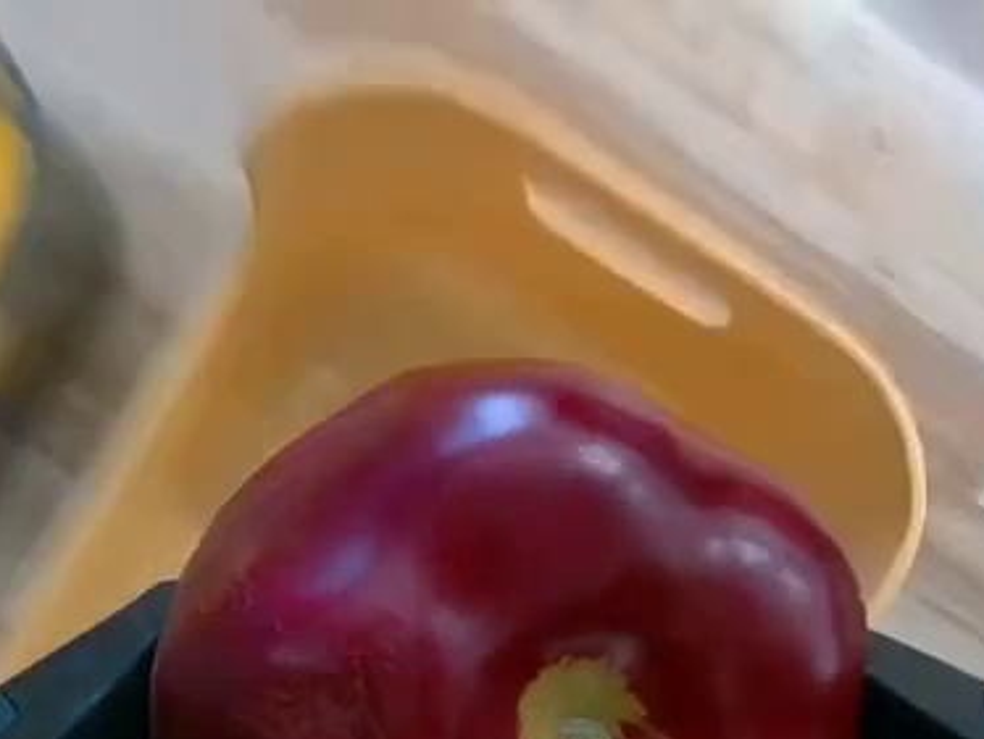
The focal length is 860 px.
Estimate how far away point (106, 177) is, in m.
0.225
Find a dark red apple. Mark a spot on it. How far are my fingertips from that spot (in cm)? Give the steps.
Where the fingertips would meet: at (489, 622), depth ≈ 10.9 cm
Dark red apple: at (519, 656), depth ≈ 6.8 cm
Ahead = object depth − fingertip depth = 6.8 − 10.9 = -4.1 cm
Right of the fingertips ≈ -0.2 cm
Down from the fingertips ≈ -0.4 cm
Total distance = √(ahead² + right² + down²) = √((-4.1)² + (-0.2)² + (-0.4)²) = 4.1 cm
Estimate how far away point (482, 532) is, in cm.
6.8
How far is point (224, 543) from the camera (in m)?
0.076
